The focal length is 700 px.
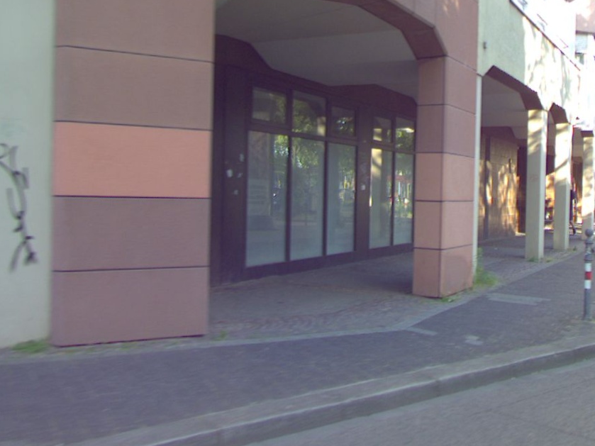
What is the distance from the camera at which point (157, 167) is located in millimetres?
6385

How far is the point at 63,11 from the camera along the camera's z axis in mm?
5997

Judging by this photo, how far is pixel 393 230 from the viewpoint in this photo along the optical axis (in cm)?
1473

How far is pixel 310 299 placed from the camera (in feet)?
28.7

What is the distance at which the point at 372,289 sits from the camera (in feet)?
31.8

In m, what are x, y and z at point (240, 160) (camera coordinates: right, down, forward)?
(-0.79, -0.84, 9.85)

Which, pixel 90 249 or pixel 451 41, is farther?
pixel 451 41

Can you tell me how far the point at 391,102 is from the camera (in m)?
14.4

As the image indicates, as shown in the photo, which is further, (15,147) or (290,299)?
(290,299)

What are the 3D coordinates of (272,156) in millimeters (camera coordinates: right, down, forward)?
(-361, -982, 10723)

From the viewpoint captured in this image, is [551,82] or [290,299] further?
[551,82]

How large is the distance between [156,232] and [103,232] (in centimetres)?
46

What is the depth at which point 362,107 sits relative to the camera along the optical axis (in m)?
13.2

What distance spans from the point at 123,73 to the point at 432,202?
4579mm

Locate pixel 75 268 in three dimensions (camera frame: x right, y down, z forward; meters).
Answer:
(-1.87, 0.37, 6.12)

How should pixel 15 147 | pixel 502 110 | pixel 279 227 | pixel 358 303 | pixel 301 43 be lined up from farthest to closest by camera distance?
pixel 502 110 > pixel 279 227 > pixel 301 43 > pixel 358 303 > pixel 15 147

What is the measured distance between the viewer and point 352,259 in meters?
13.0

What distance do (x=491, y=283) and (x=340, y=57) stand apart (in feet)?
12.9

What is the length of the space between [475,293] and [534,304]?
0.94m

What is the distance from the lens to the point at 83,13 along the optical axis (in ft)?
19.8

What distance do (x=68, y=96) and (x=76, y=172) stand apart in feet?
2.03

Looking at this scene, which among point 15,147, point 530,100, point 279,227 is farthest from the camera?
point 530,100

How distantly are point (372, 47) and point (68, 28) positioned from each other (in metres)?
4.54
